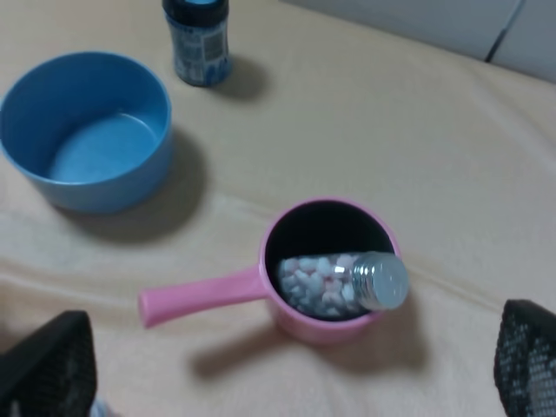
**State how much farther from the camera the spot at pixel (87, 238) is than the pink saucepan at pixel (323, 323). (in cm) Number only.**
7.9

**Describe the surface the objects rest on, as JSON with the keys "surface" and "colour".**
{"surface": "flat tabletop or cloth-like covering", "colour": "beige"}

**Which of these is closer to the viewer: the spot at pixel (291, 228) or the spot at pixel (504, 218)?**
spot at pixel (291, 228)

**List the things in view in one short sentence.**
There is a blue bowl, a pink pan with a clear jar of small pale pieces in it, a dark-capped container and parts of a black gripper.

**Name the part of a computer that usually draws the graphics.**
The GPU, or graphics card.

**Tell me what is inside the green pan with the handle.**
The pan is pink; it holds a small jar.

